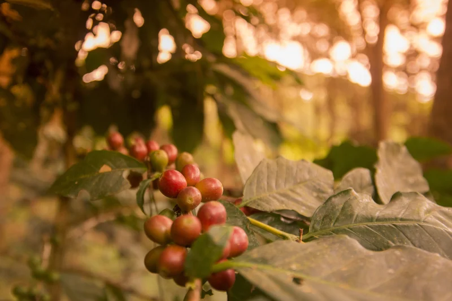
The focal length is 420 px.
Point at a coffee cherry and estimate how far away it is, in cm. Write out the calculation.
Pixel: (172, 261)
Opposite edges: (163, 277), (179, 245)
Size in the image = sqrt((179 - 163)^2 + (277 - 245)^2) = 36 px
Physical size ≈ 1.5 cm
Depth = focal length * physical size / size in the image = 420 * 1.5 / 36 = 17.5 cm
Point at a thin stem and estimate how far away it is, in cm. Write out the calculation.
Pixel: (273, 230)
Opposite edges: (248, 219), (299, 240)
Size in the image = sqrt((299 - 248)^2 + (240 - 219)^2) = 55 px
Physical size ≈ 2.8 cm
Depth = focal length * physical size / size in the image = 420 * 2.8 / 55 = 21.4 cm
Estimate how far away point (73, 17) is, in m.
0.294
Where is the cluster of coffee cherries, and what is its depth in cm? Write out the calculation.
Pixel: (185, 239)
Opposite edges: (147, 236), (247, 242)
Size in the image = sqrt((247 - 147)^2 + (242 - 236)^2) = 100 px
Physical size ≈ 4.3 cm
Depth = focal length * physical size / size in the image = 420 * 4.3 / 100 = 18.1 cm
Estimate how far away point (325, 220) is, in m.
0.216
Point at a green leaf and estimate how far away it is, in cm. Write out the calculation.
Pixel: (98, 175)
Opposite edges: (50, 188), (143, 164)
Size in the image = sqrt((143 - 50)^2 + (188 - 164)^2) = 96 px
Physical size ≈ 5.6 cm
Depth = focal length * physical size / size in the image = 420 * 5.6 / 96 = 24.5 cm
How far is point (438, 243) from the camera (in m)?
0.201
